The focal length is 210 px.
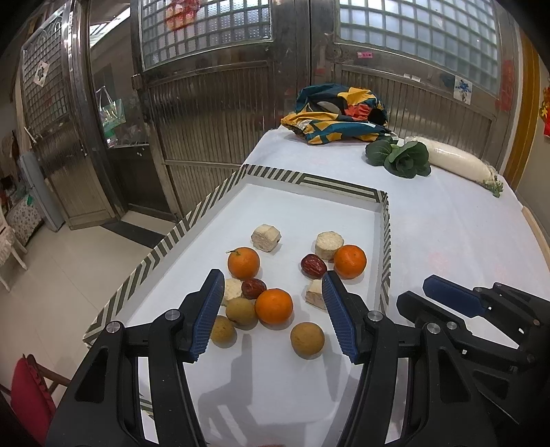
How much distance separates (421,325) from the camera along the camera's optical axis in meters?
0.092

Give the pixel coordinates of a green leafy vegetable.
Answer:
[400,158]

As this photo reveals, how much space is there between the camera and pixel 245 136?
783mm

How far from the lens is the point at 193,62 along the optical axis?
1.976 feet

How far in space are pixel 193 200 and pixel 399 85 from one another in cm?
111.5

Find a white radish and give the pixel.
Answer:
(457,160)

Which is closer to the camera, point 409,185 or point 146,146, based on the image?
point 409,185

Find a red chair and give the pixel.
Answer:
[31,392]

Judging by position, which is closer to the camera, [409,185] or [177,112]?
[409,185]

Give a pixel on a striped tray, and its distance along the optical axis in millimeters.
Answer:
(311,181), 302 millimeters

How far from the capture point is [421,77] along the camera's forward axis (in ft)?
1.365

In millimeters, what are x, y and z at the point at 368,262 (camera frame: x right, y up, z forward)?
(109, -43, 220)

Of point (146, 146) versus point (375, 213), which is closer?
point (375, 213)

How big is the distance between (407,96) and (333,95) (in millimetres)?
265

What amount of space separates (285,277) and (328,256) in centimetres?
5.1

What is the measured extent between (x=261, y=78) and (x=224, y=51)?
0.181 meters

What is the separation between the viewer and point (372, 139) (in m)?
0.490

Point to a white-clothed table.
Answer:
[457, 227]

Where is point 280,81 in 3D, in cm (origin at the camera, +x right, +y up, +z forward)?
(2.7, 48.0, 59.3)

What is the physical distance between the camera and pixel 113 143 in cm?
131.2

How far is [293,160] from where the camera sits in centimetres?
41.9

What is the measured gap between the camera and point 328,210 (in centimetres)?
29.0
